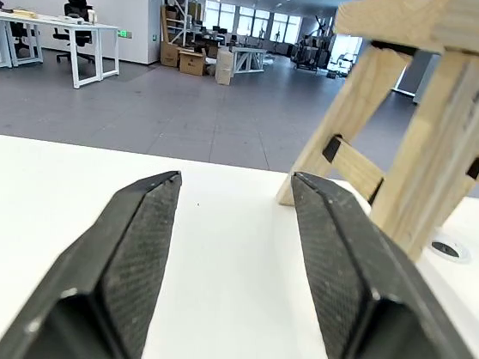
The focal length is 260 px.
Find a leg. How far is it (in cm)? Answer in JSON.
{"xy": [378, 69], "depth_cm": 25.6}
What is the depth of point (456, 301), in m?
0.27
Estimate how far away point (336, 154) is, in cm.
26.6
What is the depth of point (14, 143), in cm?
42.2
